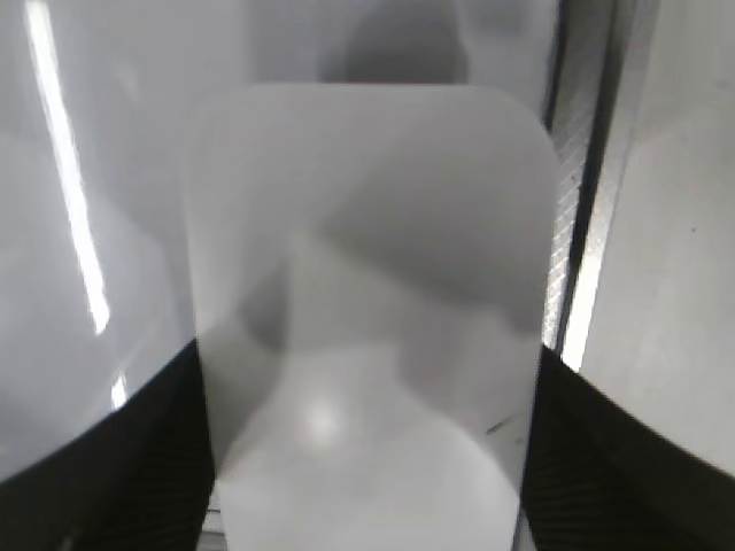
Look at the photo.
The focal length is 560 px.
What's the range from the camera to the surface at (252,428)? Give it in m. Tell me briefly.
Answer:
Looking through the camera, the surface at (252,428) is about 0.104 m away.
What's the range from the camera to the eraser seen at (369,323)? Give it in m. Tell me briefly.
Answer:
Looking through the camera, the eraser seen at (369,323) is about 0.095 m away.
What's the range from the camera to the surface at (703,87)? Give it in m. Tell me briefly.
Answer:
Looking through the camera, the surface at (703,87) is about 0.131 m away.
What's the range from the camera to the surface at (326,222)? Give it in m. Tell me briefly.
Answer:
Looking through the camera, the surface at (326,222) is about 0.090 m away.
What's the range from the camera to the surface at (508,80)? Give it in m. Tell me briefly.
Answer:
Looking through the camera, the surface at (508,80) is about 0.130 m away.
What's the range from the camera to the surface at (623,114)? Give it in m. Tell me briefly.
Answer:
Looking through the camera, the surface at (623,114) is about 0.130 m away.
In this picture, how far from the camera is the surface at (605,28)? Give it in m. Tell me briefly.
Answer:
The range from the camera to the surface at (605,28) is 0.123 m.
